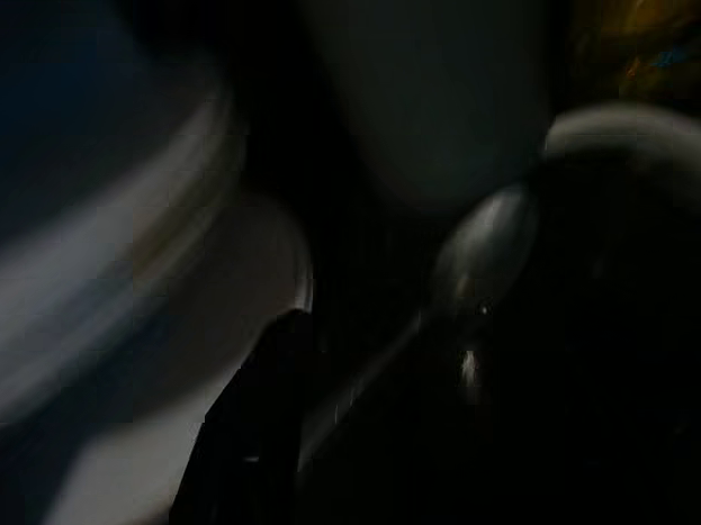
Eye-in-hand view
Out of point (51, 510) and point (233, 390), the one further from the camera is point (51, 510).
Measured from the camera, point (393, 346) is 8 inches away.
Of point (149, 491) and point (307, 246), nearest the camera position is point (149, 491).
